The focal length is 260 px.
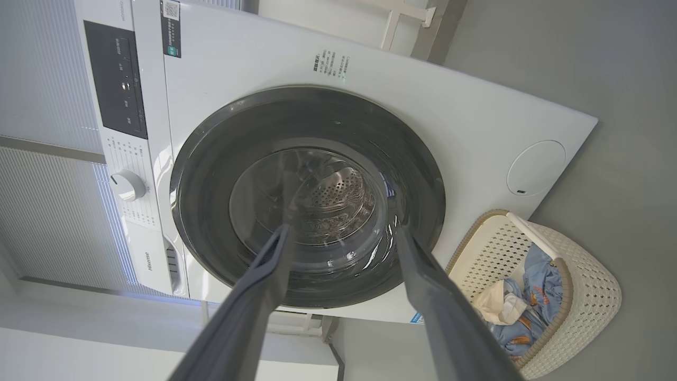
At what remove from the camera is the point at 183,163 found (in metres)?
0.389

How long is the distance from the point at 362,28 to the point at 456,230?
2.983 feet

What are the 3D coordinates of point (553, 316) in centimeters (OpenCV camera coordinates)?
(35.2, 20.7, 41.6)

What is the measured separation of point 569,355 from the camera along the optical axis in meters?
0.370

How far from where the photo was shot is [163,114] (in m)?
0.378

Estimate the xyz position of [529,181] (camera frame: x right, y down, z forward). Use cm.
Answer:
(34.8, -1.3, 47.2)

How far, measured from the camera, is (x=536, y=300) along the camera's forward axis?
455 millimetres

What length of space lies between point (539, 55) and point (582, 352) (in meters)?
0.605

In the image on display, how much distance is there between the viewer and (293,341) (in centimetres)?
156.2

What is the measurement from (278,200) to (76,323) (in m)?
1.495

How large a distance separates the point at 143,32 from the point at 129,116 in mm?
124

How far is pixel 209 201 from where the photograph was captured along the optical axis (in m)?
0.437

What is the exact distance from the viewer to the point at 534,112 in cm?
40.6

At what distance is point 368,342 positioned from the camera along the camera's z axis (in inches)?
46.22

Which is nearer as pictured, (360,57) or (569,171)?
(360,57)

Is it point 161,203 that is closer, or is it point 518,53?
point 161,203

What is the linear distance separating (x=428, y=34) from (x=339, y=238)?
3.021ft

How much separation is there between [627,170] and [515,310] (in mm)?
283

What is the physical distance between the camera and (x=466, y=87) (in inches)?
14.90

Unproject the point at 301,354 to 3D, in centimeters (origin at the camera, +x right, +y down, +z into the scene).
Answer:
(-18.4, 89.1, 141.8)

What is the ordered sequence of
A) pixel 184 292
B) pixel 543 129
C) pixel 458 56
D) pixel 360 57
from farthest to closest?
pixel 458 56, pixel 184 292, pixel 543 129, pixel 360 57

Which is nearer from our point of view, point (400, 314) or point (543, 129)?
point (543, 129)

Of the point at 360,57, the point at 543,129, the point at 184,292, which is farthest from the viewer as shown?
the point at 184,292
